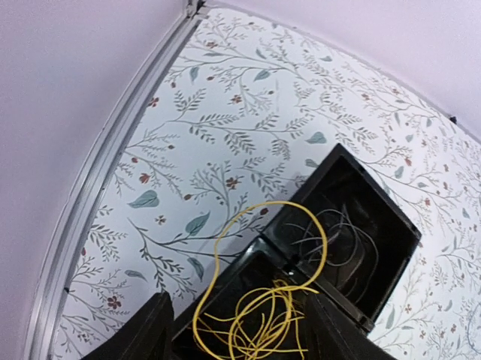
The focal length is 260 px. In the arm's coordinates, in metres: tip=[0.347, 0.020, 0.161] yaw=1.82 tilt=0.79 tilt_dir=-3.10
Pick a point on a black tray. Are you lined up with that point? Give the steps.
Black tray: at (341, 187)
Going straight down, the gripper lands at: (214, 284)
Gap right in the picture ≈ 0.137 m
Gap up in the picture ≈ 0.091 m
Picture right, in the arm's axes = (cos(yaw), sin(yaw)) = (cos(1.82), sin(1.82)) = (-0.247, 0.969)
Picture up, in the arm's axes = (-sin(yaw), cos(yaw)) = (-0.969, -0.247)
Move = gap right × picture right + gap up × picture up = 0.137 × (-0.247, 0.969) + 0.091 × (-0.969, -0.247) = (-0.122, 0.110) m
New position = tip + move = (0.347, 0.020) + (-0.122, 0.110) = (0.225, 0.130) m
Distance to move = √((-0.122)² + 0.110²) = 0.164 m
Lined up (within 0.02 m)? 0.164 ≥ 0.02, so no
